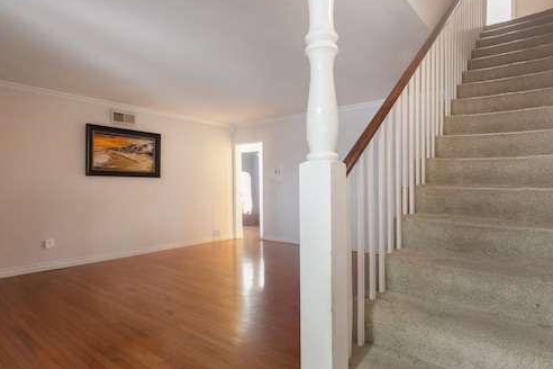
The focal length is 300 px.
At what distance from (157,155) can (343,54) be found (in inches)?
135

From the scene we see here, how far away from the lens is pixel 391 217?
172 centimetres

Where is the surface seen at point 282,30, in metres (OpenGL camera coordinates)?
(0.05, 1.26, -2.52)

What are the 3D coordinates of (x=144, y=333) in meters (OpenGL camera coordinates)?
(-0.97, -1.10, -2.24)

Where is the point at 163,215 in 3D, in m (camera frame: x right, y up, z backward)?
(-1.92, -0.53, -5.20)

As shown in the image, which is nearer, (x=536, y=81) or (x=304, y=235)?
(x=304, y=235)

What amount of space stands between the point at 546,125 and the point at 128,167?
16.3 feet

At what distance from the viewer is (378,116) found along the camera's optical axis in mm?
1532

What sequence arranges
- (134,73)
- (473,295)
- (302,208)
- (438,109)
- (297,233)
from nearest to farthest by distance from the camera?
(302,208) → (473,295) → (438,109) → (134,73) → (297,233)

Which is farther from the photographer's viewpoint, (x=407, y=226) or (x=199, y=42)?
(x=199, y=42)

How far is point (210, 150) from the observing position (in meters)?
5.98

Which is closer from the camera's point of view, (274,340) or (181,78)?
(274,340)

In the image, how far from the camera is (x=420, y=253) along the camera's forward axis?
67.9 inches

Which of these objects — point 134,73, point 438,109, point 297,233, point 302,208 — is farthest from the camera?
point 297,233

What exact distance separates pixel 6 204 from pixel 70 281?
1.25m

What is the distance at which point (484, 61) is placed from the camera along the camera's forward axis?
3062 mm

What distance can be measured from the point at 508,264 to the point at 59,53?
12.7 ft

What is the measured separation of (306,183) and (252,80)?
288 centimetres

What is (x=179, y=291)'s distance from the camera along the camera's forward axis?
3101 mm

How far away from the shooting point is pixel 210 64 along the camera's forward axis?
3.20m

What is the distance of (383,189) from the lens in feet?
5.31

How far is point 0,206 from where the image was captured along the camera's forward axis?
3655 mm

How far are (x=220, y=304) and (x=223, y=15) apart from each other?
2.39 metres
